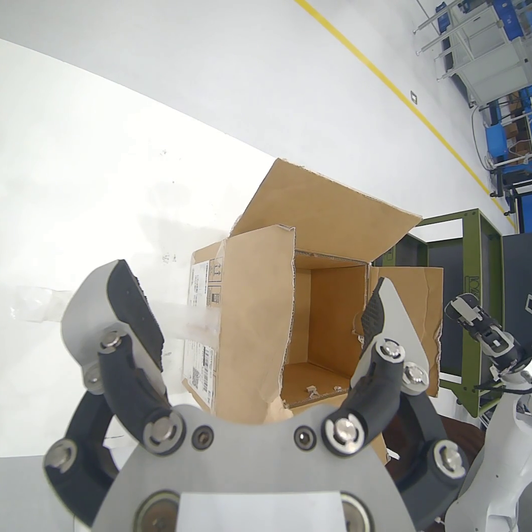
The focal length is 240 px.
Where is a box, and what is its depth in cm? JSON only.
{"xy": [288, 281], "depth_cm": 21.5}
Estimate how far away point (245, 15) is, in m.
1.297
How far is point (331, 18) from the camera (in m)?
1.715
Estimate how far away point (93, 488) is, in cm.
5.8
